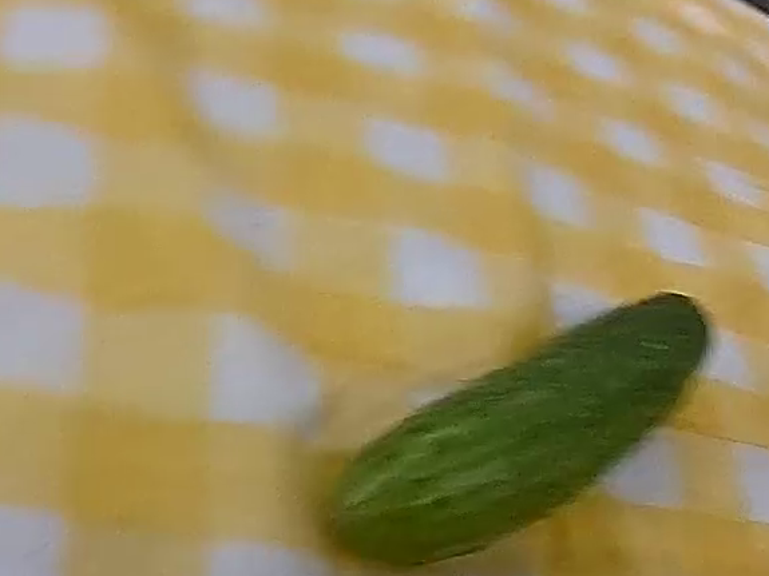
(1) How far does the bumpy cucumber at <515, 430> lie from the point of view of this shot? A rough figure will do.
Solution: 23 centimeters.
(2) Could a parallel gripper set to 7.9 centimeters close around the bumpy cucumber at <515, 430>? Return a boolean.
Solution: True
